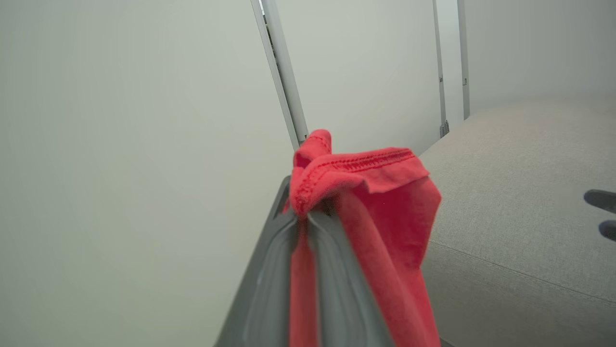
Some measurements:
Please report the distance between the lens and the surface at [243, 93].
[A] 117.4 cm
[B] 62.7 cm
[B] 62.7 cm
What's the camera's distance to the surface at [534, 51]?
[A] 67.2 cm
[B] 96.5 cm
[B] 96.5 cm
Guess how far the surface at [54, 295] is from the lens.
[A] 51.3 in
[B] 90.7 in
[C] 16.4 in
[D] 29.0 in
[C] 16.4 in
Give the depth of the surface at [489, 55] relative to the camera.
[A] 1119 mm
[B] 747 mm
[A] 1119 mm
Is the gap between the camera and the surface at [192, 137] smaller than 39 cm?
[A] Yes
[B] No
[B] No
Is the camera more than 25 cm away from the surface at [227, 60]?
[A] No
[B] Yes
[B] Yes
